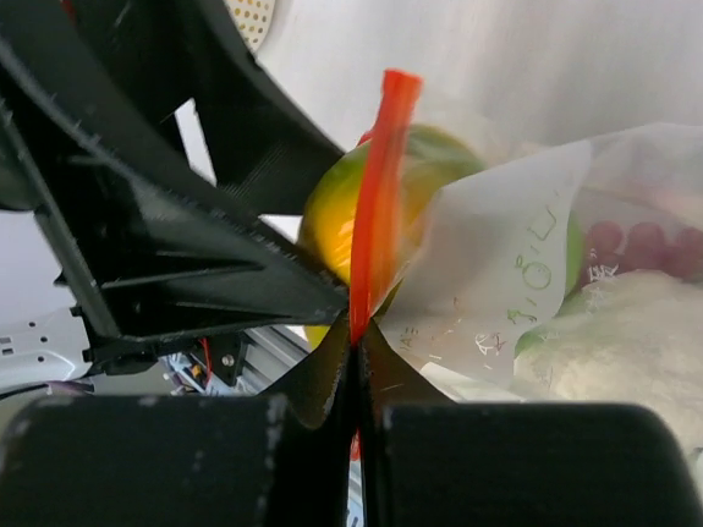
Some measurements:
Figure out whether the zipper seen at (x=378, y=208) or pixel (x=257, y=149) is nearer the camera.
The zipper seen at (x=378, y=208)
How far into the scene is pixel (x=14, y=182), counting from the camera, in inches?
6.5 inches
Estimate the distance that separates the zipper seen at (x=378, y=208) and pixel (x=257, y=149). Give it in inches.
3.0 inches
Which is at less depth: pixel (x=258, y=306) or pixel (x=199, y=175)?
Pixel (x=199, y=175)
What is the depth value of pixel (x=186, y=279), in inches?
6.2 inches
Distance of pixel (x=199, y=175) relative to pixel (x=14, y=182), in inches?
3.1 inches
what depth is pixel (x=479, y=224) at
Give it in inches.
6.7 inches
